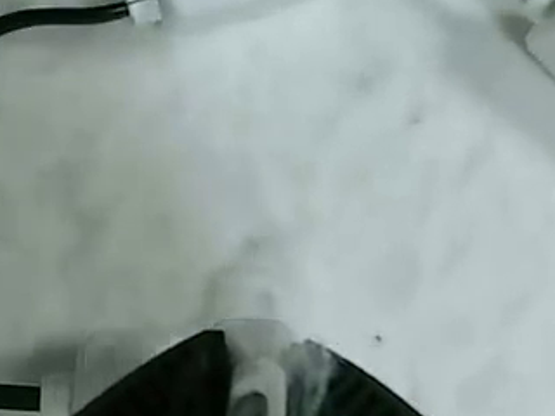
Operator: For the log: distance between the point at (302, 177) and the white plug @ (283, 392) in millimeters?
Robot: approximately 88 mm
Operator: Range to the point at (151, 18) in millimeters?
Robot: approximately 189 mm
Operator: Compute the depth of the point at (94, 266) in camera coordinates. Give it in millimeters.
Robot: approximately 190 mm
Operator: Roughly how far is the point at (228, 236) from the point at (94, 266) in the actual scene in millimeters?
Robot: approximately 33 mm
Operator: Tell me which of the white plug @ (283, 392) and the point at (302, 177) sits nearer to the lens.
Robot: the white plug @ (283, 392)
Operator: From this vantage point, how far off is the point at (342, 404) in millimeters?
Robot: approximately 121 mm
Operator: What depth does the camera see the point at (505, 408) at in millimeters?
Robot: approximately 195 mm
